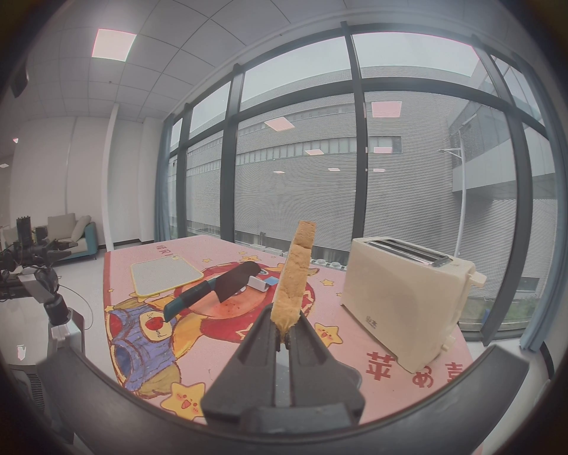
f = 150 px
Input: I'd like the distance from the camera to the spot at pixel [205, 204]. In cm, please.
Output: 218.5
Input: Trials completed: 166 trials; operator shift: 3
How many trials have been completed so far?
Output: 166 trials
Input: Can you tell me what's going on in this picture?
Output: A black gripper holds a piece of bread over a table with a colourful cartoon cloth, where a kitchen appliance and a few other items sit in front of large windows.
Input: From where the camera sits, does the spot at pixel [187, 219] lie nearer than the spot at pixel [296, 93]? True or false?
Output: false
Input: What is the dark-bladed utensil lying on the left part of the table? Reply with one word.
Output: Knife
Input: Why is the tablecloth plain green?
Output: It isn't plain green; it's pink with colourful cartoon pictures on it.
